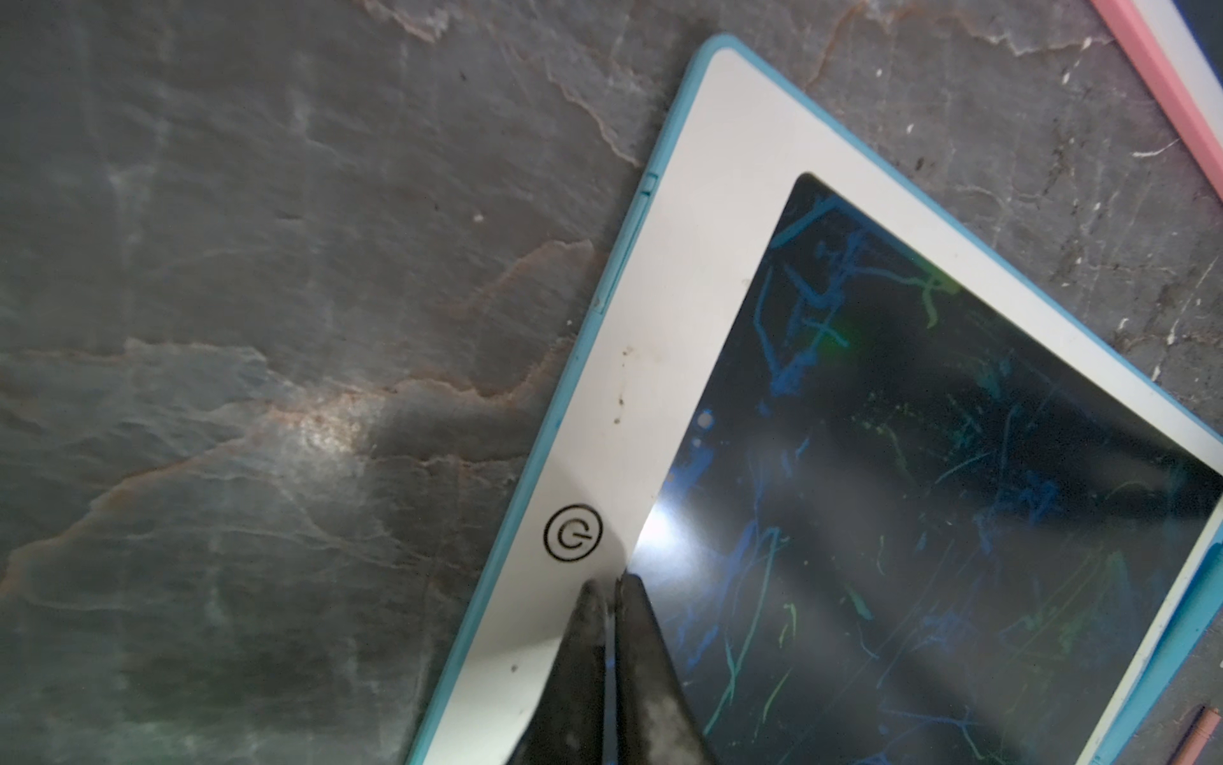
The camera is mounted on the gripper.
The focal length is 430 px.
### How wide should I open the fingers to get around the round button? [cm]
About 1.3 centimetres, judging by the image.

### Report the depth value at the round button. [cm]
Close to 9.0 centimetres.

